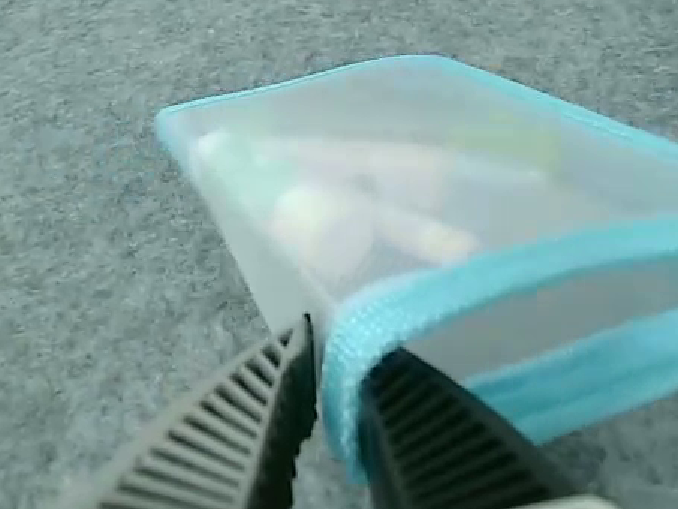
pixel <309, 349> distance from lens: 12.4 cm
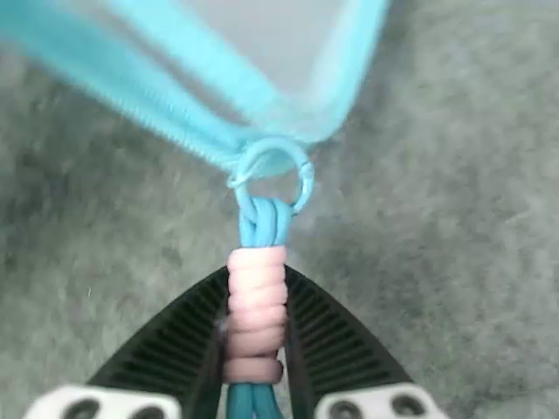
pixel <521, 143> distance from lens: 20.7 cm
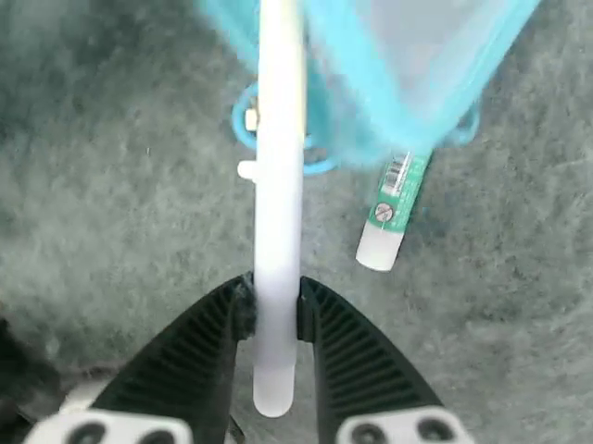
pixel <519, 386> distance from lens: 26.1 cm
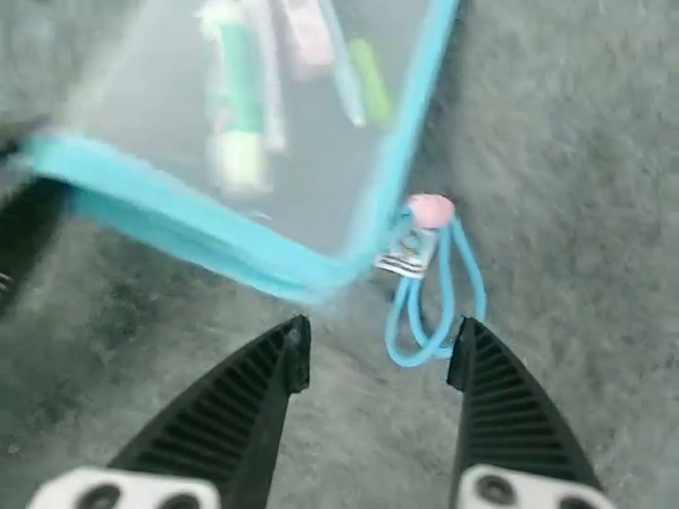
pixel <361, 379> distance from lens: 26.9 cm
